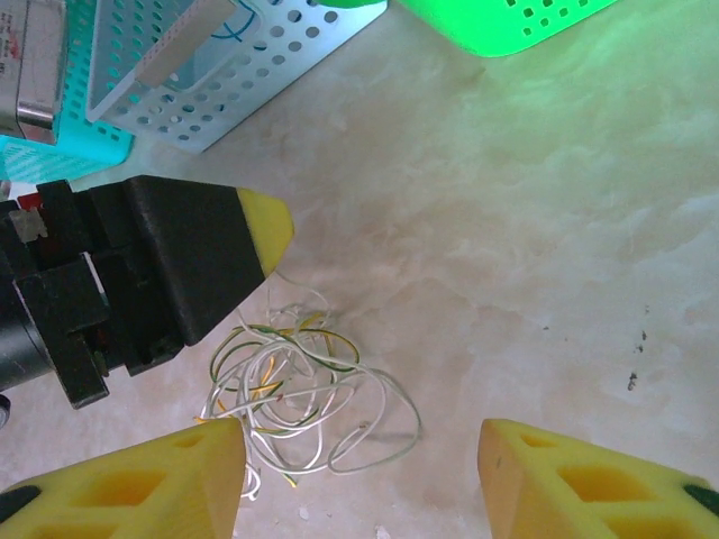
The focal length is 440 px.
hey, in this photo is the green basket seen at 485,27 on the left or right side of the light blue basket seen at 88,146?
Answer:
Right
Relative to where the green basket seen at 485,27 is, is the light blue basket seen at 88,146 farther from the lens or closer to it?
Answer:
Farther
